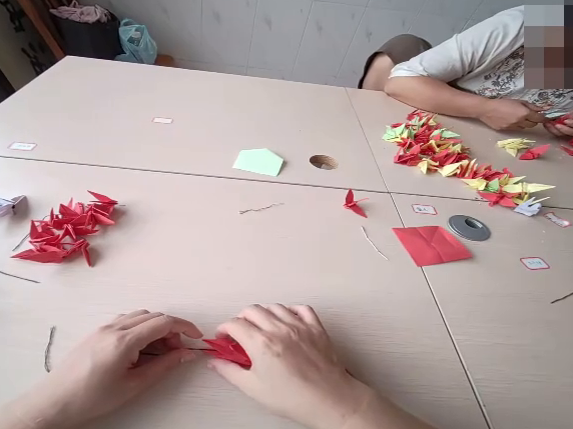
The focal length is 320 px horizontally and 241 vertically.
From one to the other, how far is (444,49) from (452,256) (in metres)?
0.70

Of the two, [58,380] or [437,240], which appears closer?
[58,380]

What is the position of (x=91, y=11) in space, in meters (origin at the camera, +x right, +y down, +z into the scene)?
(-0.791, -1.090, 1.200)

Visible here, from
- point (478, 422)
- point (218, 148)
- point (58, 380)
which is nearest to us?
point (58, 380)

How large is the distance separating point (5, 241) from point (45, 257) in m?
0.08

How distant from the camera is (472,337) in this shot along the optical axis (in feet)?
1.26

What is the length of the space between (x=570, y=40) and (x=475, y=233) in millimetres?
525

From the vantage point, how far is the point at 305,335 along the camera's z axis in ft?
0.87

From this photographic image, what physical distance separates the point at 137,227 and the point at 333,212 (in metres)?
0.28

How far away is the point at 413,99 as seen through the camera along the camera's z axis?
86.3 centimetres

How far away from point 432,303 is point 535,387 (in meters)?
0.13

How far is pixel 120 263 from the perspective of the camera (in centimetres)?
34.8

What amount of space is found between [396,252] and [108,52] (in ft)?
5.41

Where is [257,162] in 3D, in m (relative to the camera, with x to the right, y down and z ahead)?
(-0.051, -0.117, 0.533)

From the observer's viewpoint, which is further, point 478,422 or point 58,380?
point 478,422

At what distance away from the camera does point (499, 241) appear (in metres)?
0.53

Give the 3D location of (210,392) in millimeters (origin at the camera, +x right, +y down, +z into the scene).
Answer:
(-69, 212, 273)

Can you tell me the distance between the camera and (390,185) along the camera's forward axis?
58.0cm

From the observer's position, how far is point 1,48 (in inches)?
43.74

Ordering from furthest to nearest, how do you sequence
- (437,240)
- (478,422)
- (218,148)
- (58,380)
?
(218,148) > (437,240) > (478,422) > (58,380)

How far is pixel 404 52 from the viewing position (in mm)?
864

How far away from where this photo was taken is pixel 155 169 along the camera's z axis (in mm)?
434
